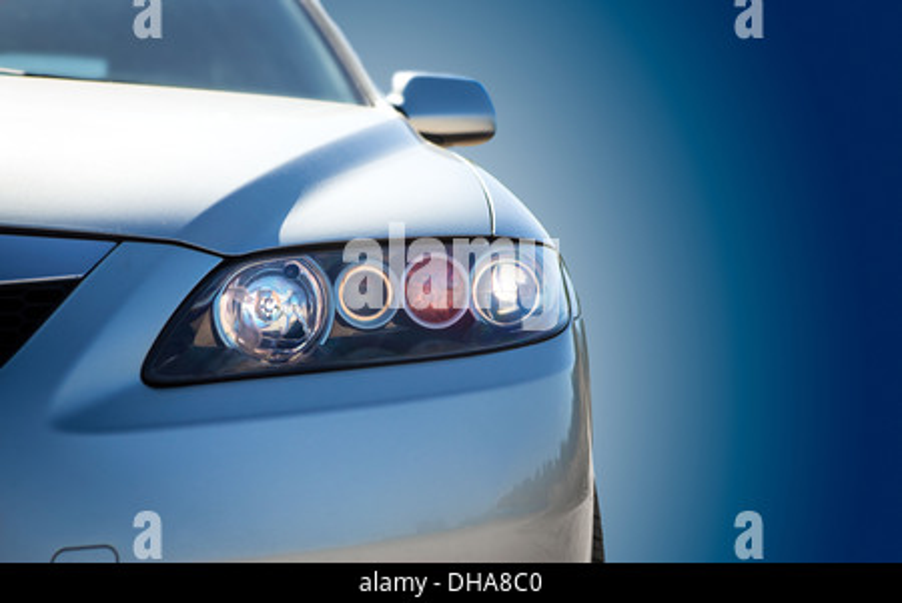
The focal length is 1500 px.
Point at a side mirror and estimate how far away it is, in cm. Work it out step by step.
Pixel: (443, 107)
Edges: (391, 87), (494, 127)
Apparent size = sqrt((494 - 391)^2 + (127 - 87)^2) = 110 px
Actual size ≈ 19.9 cm
Distance = focal length * actual size / apparent size = 1500 * 19.9 / 110 = 271.4 cm
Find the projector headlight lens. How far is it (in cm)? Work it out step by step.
Pixel: (361, 309)
Edges: (157, 341), (562, 285)
Apparent size = sqrt((562 - 157)^2 + (341 - 285)^2) = 409 px
Actual size ≈ 48.3 cm
Distance = focal length * actual size / apparent size = 1500 * 48.3 / 409 = 177.1 cm
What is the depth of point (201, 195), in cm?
177.0
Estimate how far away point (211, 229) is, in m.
1.740
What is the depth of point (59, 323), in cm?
163.9
